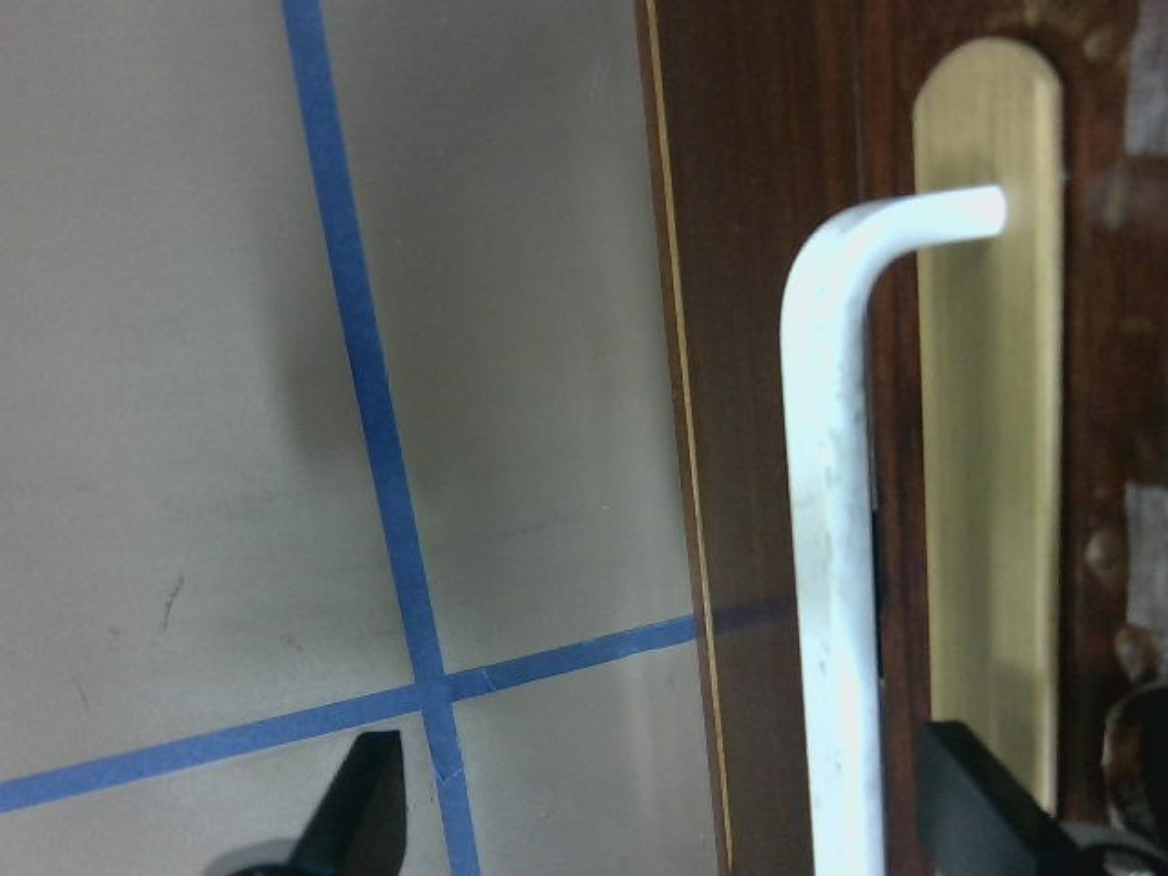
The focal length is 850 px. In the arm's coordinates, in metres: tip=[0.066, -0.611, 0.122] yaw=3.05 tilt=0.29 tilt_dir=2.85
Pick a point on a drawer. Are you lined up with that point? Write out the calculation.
Drawer: at (1092, 365)
Going straight down, the gripper lands at: (521, 552)
Gap right in the image: about 0.047 m
Gap up in the image: about 0.074 m
Image right, in the arm's axes = (cos(yaw), sin(yaw)) = (cos(3.05), sin(3.05)) = (-0.996, 0.091)
Image up, in the arm's axes = (-sin(yaw), cos(yaw)) = (-0.091, -0.996)
Move = gap right * image right + gap up * image up = 0.047 * (-0.996, 0.091) + 0.074 * (-0.091, -0.996) = (-0.054, -0.069) m
Goal = tip + move = (0.066, -0.611) + (-0.054, -0.069) = (0.012, -0.680) m
Length of the move = sqrt((-0.054)^2 + (-0.069)^2) = 0.088 m
Lined up (within 0.02 m)? 0.088 >= 0.02, so no
